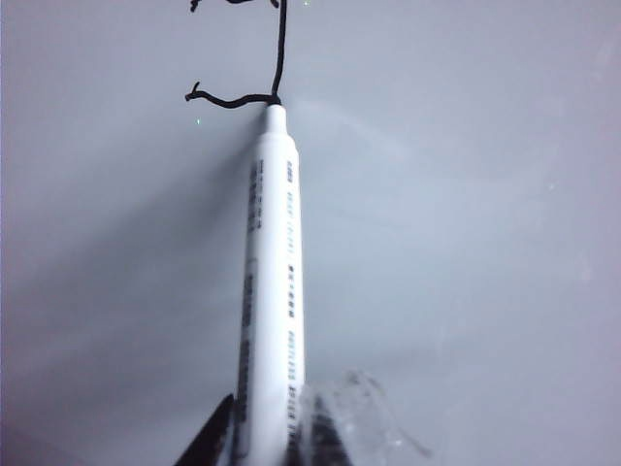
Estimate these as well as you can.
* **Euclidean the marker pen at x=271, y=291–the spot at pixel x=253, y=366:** 2cm
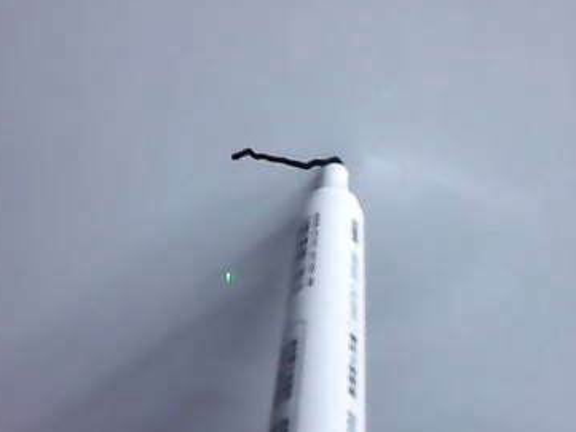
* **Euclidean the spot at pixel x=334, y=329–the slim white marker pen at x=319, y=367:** 1cm
